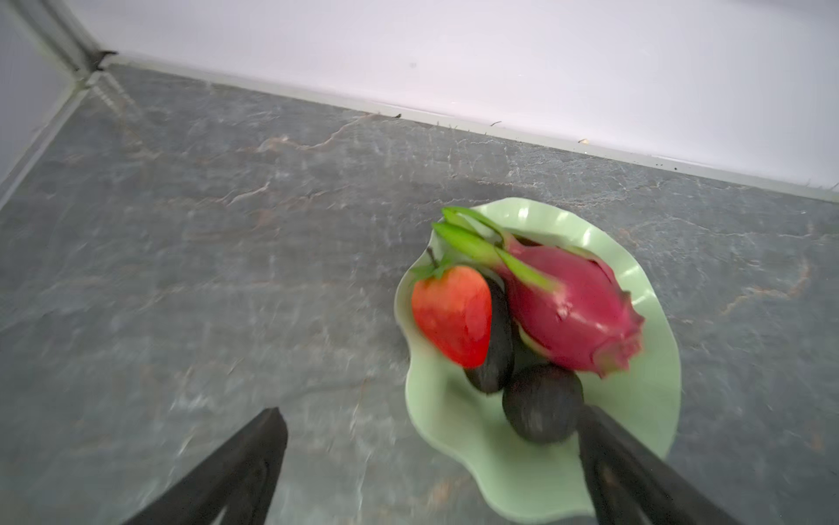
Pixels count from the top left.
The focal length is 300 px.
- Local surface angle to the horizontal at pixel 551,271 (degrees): 28 degrees
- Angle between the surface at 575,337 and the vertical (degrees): 42 degrees
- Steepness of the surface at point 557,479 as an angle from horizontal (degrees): 58 degrees
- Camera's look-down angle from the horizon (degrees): 66 degrees
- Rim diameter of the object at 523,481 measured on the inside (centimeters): 21 cm
